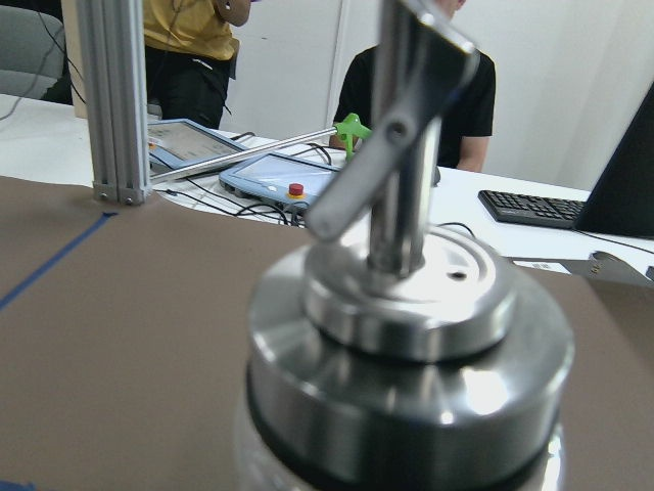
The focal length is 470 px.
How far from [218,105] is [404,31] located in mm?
1464

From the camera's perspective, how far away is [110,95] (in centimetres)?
54.4

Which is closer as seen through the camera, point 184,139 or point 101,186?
point 101,186

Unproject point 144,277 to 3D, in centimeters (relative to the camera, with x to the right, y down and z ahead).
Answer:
(-18.9, 3.5, 48.5)

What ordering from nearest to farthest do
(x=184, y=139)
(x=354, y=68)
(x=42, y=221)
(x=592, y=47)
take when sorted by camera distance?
1. (x=42, y=221)
2. (x=184, y=139)
3. (x=354, y=68)
4. (x=592, y=47)

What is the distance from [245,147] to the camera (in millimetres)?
1085

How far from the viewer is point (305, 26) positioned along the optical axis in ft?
7.434

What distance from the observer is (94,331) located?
0.407 metres

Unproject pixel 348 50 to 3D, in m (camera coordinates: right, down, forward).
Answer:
(0.101, -0.942, 2.304)

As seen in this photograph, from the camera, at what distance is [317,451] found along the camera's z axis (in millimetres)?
158

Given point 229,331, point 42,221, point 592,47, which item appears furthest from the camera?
point 592,47

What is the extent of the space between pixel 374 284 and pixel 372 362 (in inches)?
1.05

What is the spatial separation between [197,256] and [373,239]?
399mm

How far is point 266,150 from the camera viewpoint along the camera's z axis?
1.029 meters

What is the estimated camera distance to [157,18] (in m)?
1.502

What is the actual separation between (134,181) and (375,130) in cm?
51.5

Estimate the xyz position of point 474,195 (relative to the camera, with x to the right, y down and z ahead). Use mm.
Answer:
(344, -113, 1110)

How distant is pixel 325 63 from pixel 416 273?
234.7 centimetres

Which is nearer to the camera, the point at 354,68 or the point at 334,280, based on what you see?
the point at 334,280

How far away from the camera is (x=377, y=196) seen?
155 millimetres

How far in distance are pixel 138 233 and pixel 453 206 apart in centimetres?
69.6

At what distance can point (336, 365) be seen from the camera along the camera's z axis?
0.159 meters

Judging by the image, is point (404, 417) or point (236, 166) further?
point (236, 166)
